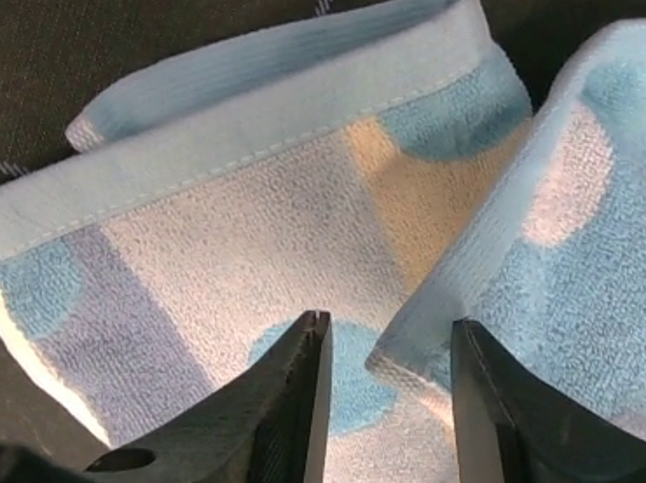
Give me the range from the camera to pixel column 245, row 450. ~8 cm
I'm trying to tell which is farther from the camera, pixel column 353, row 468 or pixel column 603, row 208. pixel column 353, row 468
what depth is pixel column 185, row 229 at ~17 cm
